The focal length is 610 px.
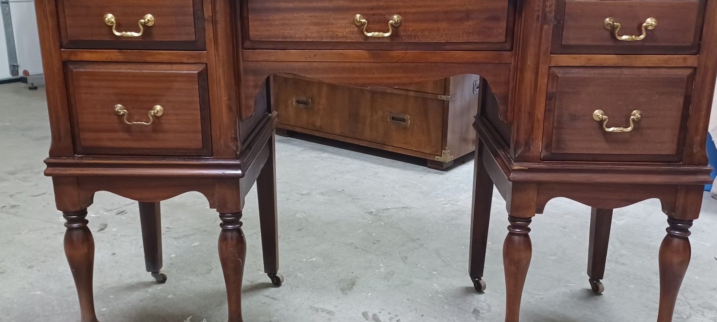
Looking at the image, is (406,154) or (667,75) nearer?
(667,75)

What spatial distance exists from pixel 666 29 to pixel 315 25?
25.6 inches

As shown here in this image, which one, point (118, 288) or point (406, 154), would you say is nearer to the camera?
point (118, 288)

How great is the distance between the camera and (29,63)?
5164 mm

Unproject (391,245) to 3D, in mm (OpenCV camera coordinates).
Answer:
(111, 288, 2067)

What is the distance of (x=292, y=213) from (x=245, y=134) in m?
1.02

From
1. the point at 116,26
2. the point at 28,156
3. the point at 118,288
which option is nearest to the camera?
the point at 116,26

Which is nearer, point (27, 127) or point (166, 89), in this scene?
point (166, 89)

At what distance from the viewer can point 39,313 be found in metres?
1.62

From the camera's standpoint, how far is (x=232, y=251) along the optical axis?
1.28 meters

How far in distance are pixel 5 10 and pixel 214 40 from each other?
4718mm

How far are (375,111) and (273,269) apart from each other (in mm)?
1516

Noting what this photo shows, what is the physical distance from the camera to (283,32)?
1.17 m

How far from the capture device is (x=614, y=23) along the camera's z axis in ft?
3.65

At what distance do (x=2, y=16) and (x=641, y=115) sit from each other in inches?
206

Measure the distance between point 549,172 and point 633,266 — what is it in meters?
0.92

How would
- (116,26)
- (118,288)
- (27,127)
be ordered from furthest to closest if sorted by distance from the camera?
(27,127), (118,288), (116,26)

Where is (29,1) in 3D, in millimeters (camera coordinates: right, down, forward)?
(-2751, -1339, 5081)

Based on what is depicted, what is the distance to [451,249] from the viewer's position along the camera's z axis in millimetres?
2041

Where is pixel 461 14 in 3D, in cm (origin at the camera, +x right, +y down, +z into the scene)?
(19, -28, 115)

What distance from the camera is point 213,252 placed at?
6.57 ft

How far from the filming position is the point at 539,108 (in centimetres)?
117

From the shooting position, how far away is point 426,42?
3.84ft
